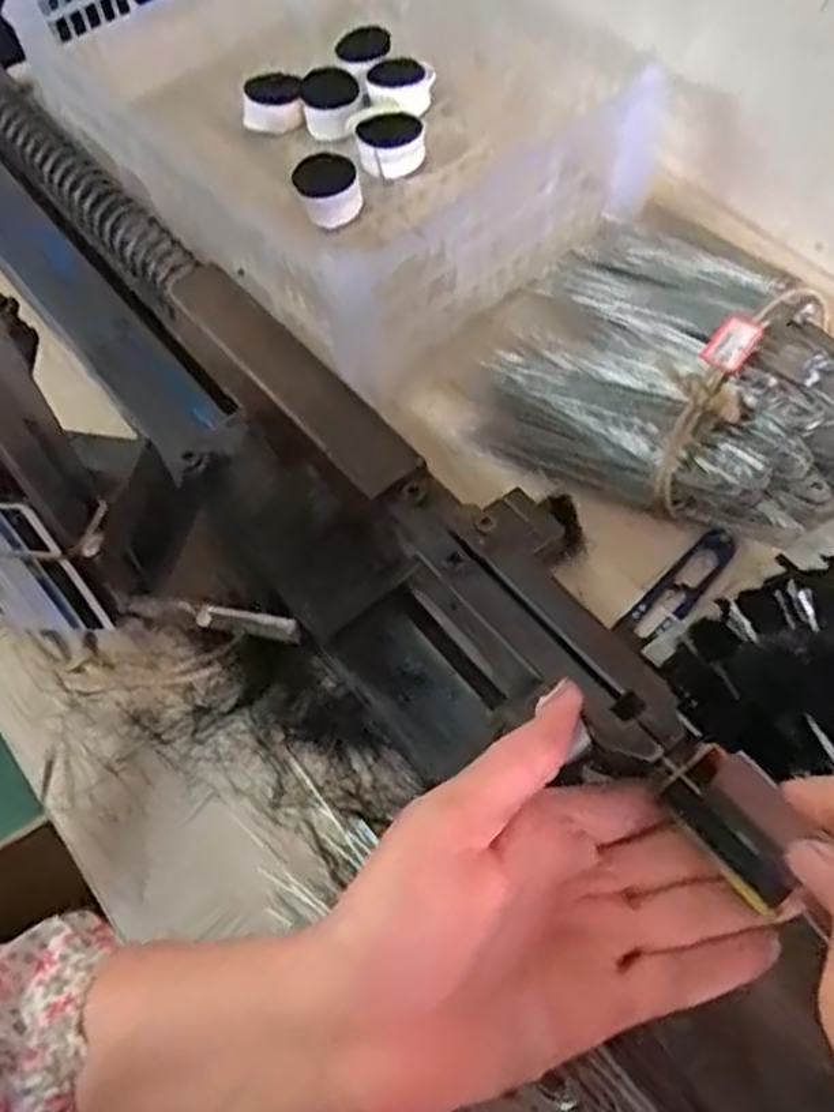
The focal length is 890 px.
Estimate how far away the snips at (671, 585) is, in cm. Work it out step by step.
Edge pixels: (733, 536), (630, 641)
True size ≈ 8.2 cm
Apparent size = sqrt((733 - 630)^2 + (641 - 536)^2) = 147 px
Depth = focal length * true size / apparent size = 890 * 8.2 / 147 = 49.6 cm
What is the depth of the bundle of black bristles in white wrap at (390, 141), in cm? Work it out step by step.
Edge pixels: (356, 145), (425, 145)
True size ≈ 5.2 cm
Apparent size = 425 - 356 = 69 px
Depth = focal length * true size / apparent size = 890 * 5.2 / 69 = 67.1 cm
